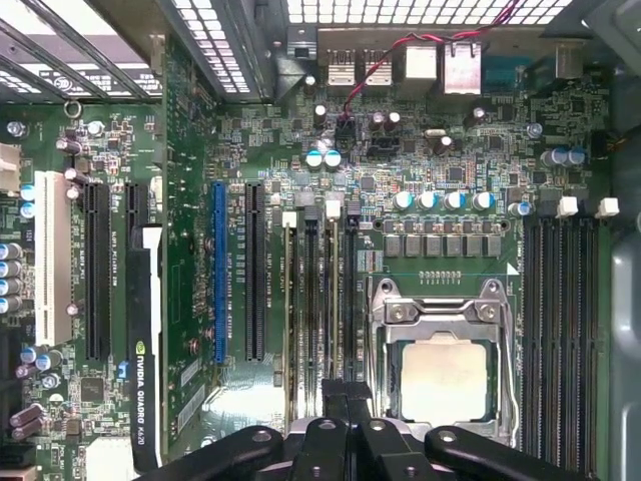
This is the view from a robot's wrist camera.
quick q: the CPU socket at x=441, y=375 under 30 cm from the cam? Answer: Yep.
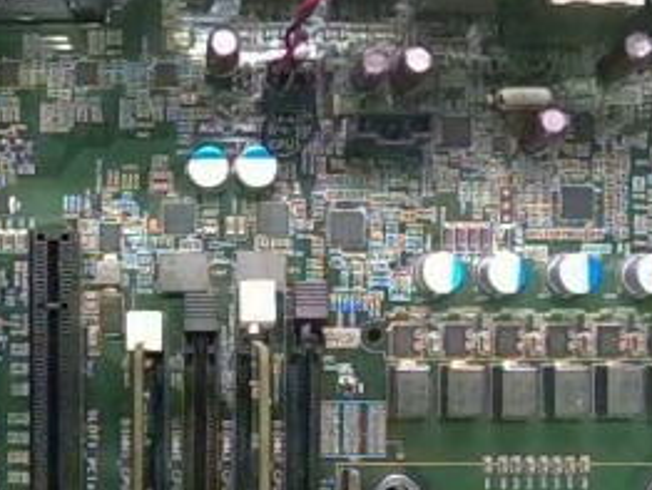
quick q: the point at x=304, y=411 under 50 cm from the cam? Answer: Yep.
